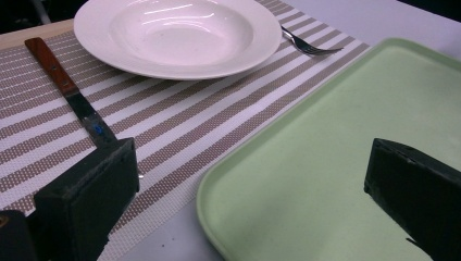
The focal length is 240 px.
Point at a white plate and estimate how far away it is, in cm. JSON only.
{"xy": [166, 39], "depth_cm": 26.9}
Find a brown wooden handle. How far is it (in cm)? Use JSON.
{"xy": [36, 45], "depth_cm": 23.1}
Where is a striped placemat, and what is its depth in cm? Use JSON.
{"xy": [189, 120], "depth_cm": 20.5}
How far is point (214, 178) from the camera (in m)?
0.16
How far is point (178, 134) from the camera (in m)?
0.19
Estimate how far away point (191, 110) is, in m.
0.21
